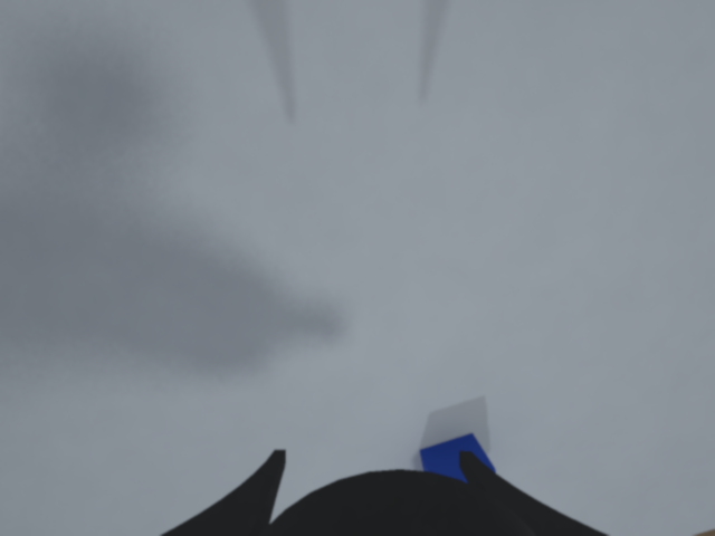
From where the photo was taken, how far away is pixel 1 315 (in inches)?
7.82

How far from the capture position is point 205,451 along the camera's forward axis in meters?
0.25

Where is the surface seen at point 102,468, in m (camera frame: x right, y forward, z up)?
(-0.161, 0.240, -0.127)

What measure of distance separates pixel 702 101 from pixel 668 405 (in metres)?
0.24

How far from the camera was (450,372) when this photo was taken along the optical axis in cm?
26.6

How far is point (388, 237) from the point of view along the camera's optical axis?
0.735ft

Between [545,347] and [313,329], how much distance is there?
0.17m

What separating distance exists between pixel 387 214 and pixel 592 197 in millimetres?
134

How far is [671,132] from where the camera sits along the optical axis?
0.774 ft

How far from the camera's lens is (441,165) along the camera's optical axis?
216 mm

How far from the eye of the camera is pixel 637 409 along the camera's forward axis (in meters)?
0.31

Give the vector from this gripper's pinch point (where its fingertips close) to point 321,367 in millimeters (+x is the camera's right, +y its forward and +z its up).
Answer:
(-29, 113, 1)

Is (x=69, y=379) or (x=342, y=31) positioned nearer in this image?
(x=342, y=31)

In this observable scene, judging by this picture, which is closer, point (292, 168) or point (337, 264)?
point (292, 168)

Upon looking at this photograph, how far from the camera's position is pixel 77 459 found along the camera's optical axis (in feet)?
0.77

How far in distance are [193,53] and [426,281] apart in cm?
17.3

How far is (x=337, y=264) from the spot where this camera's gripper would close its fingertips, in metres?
0.12

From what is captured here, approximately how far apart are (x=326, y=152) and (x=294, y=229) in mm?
45

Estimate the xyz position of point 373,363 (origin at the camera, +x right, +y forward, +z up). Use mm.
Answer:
(11, 251, -63)

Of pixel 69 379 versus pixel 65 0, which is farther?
pixel 69 379

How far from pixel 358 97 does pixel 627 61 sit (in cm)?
15.7

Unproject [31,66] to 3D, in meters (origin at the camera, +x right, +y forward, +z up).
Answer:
(-0.143, 0.167, 0.089)

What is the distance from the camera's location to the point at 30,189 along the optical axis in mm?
182
